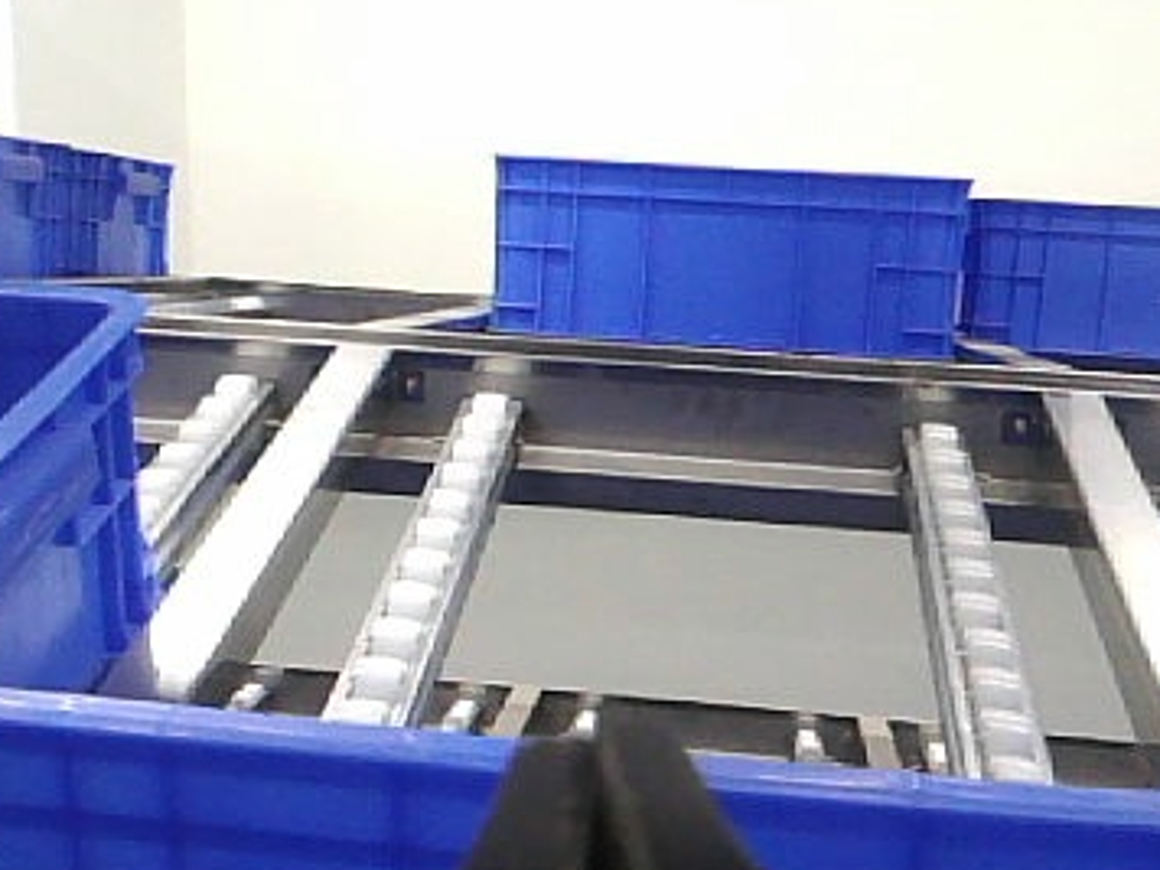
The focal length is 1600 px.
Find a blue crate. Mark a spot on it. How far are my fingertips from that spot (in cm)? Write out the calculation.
Where the fingertips would meet: at (607, 852), depth ≈ 11.7 cm
Blue crate: at (623, 252), depth ≈ 149.3 cm
Ahead = object depth − fingertip depth = 149.3 − 11.7 = 137.6 cm
Right of the fingertips ≈ 5.1 cm
Down from the fingertips ≈ -18.1 cm
Distance = √(ahead² + right² + down²) = √(137.6² + 5.1² + (-18.1)²) = 138.9 cm
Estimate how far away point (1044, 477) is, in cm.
110.4
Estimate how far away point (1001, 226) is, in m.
1.839
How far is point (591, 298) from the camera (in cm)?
149.9
